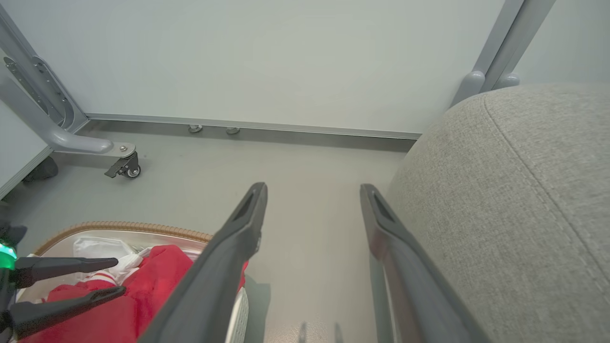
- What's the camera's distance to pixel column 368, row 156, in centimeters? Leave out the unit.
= 60.7
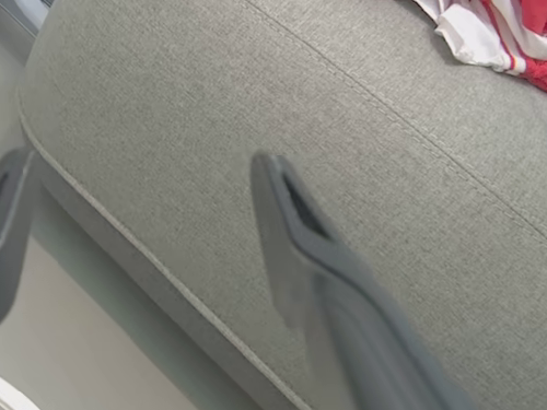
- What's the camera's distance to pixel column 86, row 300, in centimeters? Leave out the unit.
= 50.9
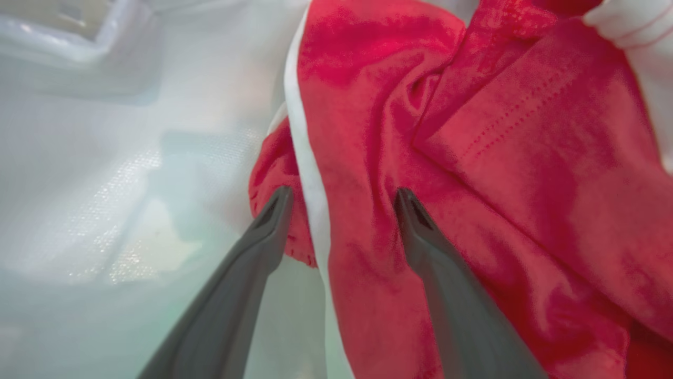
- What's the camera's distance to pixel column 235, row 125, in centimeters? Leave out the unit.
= 12.0
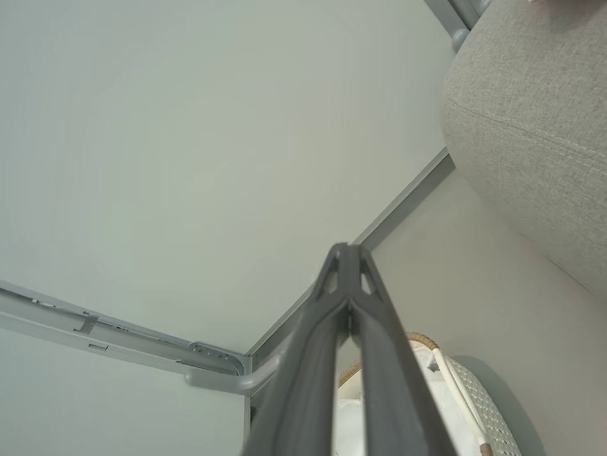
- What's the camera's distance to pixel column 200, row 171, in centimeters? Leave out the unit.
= 63.4
